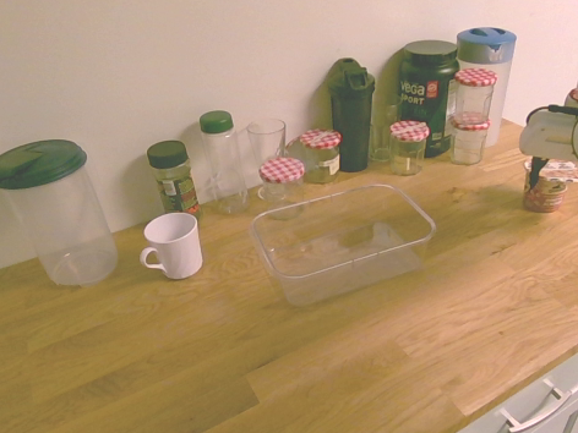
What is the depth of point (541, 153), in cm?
75.5
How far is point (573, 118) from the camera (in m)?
0.70
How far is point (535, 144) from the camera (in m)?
0.74
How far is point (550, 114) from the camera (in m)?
0.70
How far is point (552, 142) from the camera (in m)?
0.73
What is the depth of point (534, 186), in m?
0.84
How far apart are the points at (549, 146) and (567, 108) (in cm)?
6.6
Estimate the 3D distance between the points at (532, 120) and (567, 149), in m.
0.08
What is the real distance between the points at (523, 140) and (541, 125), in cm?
4.2
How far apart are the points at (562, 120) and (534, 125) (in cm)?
3.8
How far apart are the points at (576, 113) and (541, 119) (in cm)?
4.5
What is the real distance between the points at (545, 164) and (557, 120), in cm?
9.9
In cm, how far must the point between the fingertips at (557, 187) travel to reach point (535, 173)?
7.1
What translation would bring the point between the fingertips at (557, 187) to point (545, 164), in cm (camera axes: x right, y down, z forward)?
-5.0, -3.1, -6.2
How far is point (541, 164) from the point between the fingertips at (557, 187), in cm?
8.7
